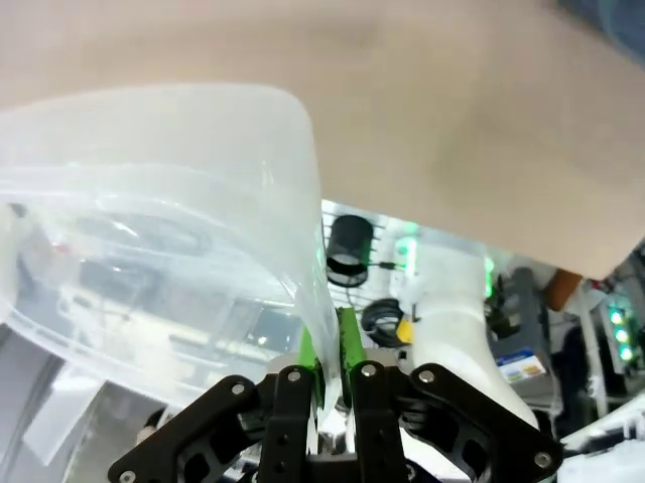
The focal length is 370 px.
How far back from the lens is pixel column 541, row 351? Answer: roughly 137.6 cm
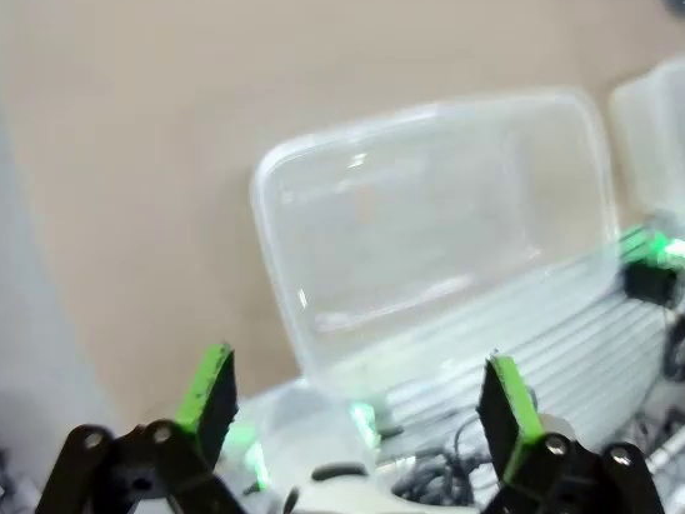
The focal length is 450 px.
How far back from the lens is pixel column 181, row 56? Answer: roughly 37.9 cm
